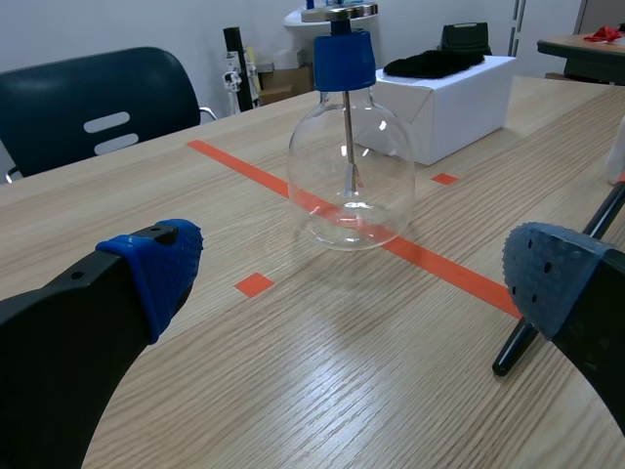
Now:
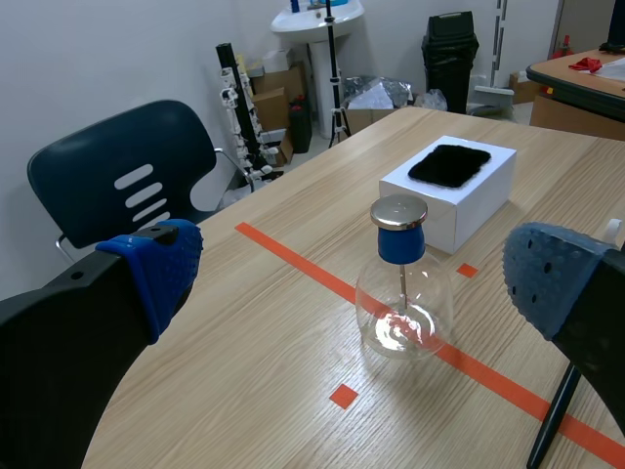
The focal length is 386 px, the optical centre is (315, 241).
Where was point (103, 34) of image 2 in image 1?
out of view
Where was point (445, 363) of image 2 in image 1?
[398, 258]
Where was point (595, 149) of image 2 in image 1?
[609, 93]
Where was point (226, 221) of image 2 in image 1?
[178, 139]
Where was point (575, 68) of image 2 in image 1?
[592, 40]
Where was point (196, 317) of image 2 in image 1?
[107, 210]
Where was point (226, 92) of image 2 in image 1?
[229, 75]
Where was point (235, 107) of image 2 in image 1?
[237, 91]
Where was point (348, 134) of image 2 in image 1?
hidden
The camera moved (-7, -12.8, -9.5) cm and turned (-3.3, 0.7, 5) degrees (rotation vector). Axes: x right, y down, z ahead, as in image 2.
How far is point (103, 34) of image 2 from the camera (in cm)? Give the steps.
Match in image 1: out of view, so can't triangulate
Depth by eye ≈ 121.6 cm
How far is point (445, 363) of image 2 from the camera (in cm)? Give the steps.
Match in image 1: (398, 258)
Lens distortion: small
Without the rotation = (398, 258) rotated by (3.3, -0.7, -5) degrees = (393, 229)
Shift in y = 229 − 363 = -134 px
Pixels from centre = 229 − 241 = -12 px
Depth = (focal length × move down − pixels from centre × move ahead) / shift = (386 × (-12.8) − (-12) × (-9.5)) / (-134) = (-4940.8 − 114) / (-134) = -5054.8 / (-134) = 37.7 cm
